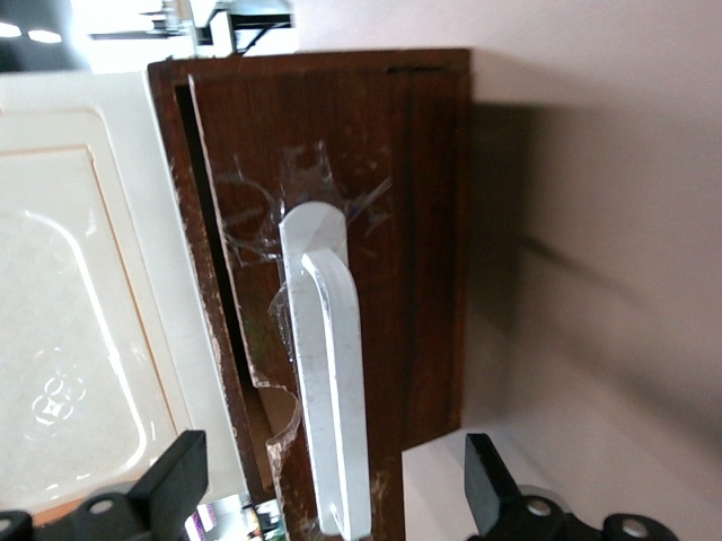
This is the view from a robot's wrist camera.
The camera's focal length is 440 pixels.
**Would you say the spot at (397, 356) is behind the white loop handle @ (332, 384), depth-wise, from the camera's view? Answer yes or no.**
Yes.

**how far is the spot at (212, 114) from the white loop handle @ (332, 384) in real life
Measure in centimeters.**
17.3

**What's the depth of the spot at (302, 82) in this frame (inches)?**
10.5

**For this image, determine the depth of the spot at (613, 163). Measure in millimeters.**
219

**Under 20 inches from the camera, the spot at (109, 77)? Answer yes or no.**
Yes.

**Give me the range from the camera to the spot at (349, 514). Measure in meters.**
0.232

